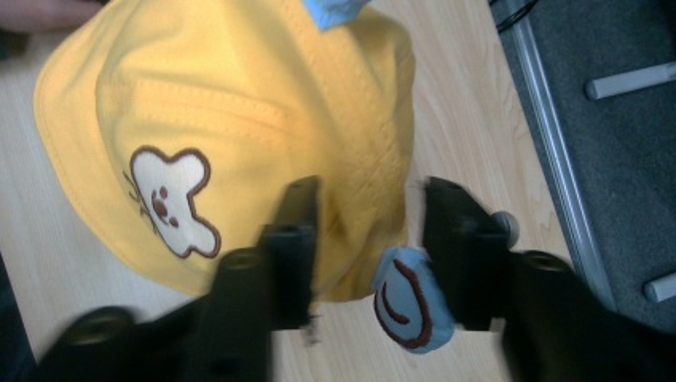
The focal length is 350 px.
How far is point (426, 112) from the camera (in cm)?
42.7
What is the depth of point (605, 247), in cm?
120.5
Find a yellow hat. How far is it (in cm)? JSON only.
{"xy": [208, 101], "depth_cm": 11.8}
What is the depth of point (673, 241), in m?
1.266
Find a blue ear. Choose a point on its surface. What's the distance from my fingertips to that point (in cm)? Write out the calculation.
Where the fingertips would meet: at (364, 210), depth: about 11.2 cm
Blue ear: at (413, 315), depth: about 9.3 cm
Ahead = object depth - fingertip depth = 9.3 - 11.2 = -1.9 cm
Right of the fingertips: about 1.2 cm
Down from the fingertips: about 2.7 cm
Total distance = sqrt(ahead^2 + right^2 + down^2) = sqrt((-1.9)^2 + 1.2^2 + 2.7^2) = 3.5 cm
